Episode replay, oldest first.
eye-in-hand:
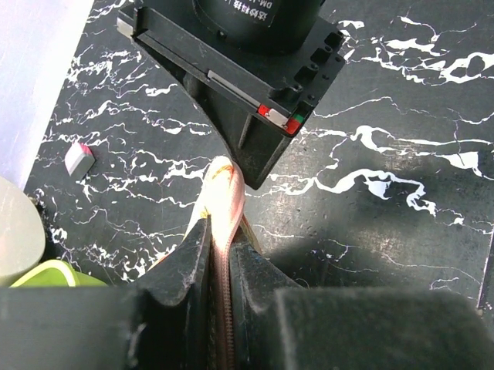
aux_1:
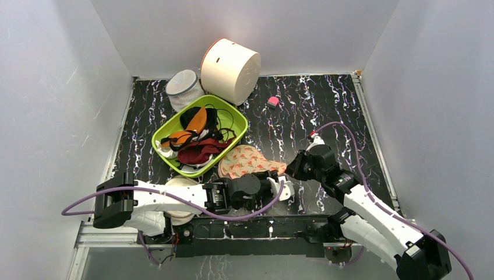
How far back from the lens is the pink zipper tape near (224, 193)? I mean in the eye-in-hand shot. The pink zipper tape near (224, 193) sits 14.0 cm from the camera.
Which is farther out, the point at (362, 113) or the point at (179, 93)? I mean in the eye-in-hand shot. Seen from the camera, of the point at (362, 113) and the point at (179, 93) the further one is the point at (179, 93).
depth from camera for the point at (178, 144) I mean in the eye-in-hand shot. Relative to the camera, the point at (178, 144) sits at a depth of 41.5 cm.
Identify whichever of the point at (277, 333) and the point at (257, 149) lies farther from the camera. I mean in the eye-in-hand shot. Of the point at (277, 333) and the point at (257, 149), the one sitting further away is the point at (257, 149).
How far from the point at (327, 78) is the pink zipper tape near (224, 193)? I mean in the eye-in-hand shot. A straight line from the pink zipper tape near (224, 193) to the point at (327, 78) would be 7.7 cm long.
